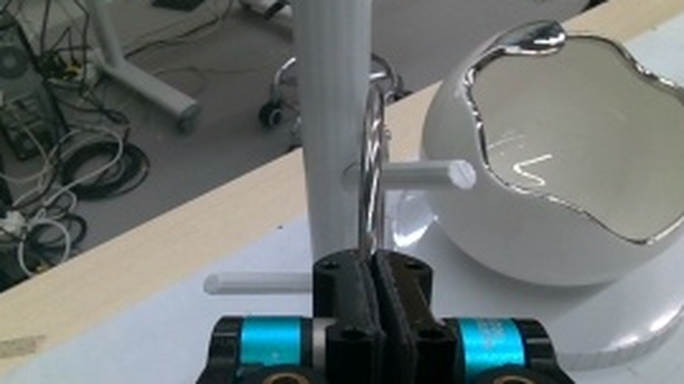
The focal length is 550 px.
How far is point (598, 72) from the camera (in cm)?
28.7
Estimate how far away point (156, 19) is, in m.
2.04
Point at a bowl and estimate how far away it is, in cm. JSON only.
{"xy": [575, 130], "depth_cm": 30.1}
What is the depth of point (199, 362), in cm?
28.7
